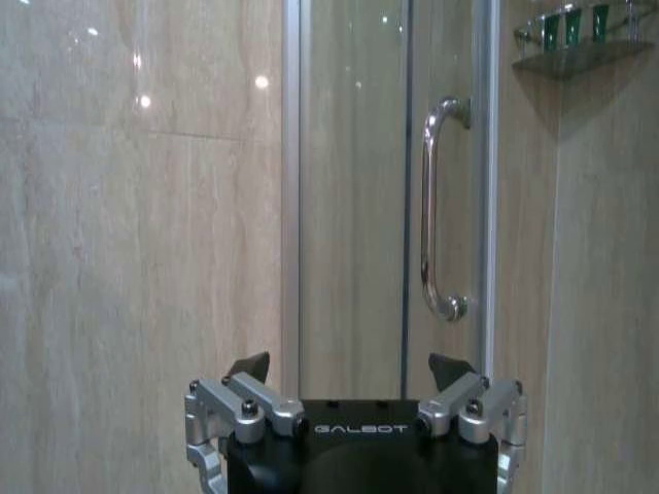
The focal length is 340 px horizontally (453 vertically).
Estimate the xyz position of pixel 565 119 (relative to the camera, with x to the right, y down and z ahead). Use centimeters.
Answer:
(67.9, -29.3, 98.7)

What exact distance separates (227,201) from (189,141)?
10.3 cm

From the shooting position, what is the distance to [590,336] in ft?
3.016

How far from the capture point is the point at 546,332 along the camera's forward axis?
3.348ft

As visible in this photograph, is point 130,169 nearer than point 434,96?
No

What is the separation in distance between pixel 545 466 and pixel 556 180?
65.6 centimetres

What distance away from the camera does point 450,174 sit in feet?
1.023

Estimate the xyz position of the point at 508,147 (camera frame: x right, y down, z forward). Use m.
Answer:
(0.474, -0.215, 0.918)

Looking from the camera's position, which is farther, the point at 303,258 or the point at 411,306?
the point at 303,258

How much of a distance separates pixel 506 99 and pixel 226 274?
772 millimetres

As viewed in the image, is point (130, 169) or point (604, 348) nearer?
point (130, 169)

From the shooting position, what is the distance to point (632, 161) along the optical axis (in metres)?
0.841

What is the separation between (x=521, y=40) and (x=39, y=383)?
1.227 m

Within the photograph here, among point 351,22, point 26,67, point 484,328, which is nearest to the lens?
point 484,328

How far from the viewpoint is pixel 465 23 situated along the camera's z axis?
0.311m

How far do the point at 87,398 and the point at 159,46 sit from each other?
474 mm

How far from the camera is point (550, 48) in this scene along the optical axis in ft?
2.957

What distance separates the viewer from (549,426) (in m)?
1.019

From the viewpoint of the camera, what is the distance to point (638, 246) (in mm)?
828

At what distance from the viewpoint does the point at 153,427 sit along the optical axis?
2.004ft

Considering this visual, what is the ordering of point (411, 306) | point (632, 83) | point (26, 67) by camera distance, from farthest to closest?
point (632, 83) > point (26, 67) > point (411, 306)

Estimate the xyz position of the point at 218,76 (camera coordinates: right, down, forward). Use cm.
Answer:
(-21.8, -24.7, 62.6)

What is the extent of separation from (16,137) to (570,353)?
1305 mm
